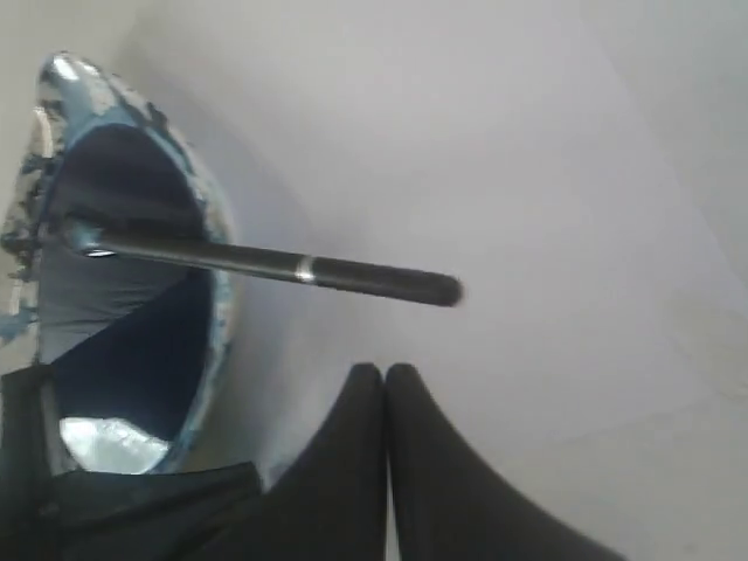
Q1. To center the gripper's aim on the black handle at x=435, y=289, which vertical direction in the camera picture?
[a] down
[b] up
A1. b

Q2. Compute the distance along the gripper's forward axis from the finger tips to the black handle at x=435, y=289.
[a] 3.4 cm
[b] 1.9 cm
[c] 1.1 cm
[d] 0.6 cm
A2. a

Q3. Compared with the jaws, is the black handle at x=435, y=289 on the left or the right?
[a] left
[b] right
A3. b

